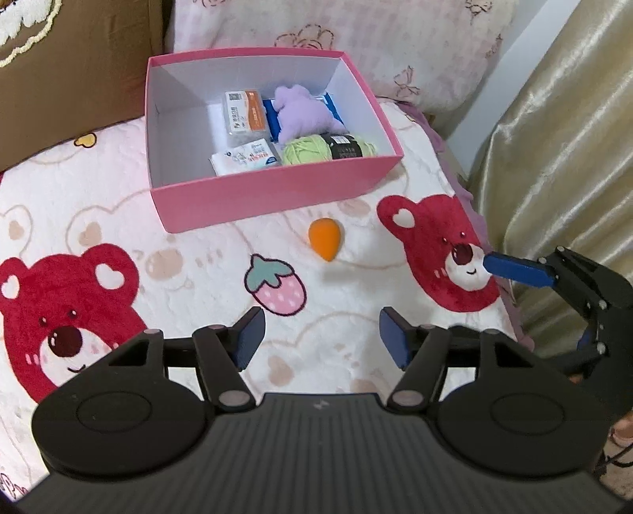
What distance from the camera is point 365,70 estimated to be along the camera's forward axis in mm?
434

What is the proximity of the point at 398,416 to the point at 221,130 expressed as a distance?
0.419 meters

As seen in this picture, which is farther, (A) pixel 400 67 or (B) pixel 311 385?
(A) pixel 400 67

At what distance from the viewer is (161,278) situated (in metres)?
0.305

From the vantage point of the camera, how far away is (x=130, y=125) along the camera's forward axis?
0.344m

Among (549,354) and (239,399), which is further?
(549,354)

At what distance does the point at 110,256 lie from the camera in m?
0.289

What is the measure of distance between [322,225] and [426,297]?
185 millimetres

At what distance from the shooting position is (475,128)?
841 millimetres

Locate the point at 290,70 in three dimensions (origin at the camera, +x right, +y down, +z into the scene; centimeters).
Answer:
(-4.2, -25.8, 38.7)

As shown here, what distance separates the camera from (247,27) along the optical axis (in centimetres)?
30.8

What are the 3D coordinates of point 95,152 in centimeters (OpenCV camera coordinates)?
(-31.2, -12.7, 31.2)

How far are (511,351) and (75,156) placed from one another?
487mm

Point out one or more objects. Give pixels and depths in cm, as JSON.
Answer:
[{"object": "blanket", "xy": [198, 253], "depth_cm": 32.9}, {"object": "purple plush", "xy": [303, 113], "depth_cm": 37.7}, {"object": "pink box", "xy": [277, 190], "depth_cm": 31.6}, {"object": "orange sponge", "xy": [325, 239], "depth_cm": 35.8}]

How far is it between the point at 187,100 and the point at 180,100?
0.036 ft

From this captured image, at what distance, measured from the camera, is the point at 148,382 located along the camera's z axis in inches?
2.37

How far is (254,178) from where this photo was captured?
0.272 metres

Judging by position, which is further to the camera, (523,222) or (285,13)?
(523,222)
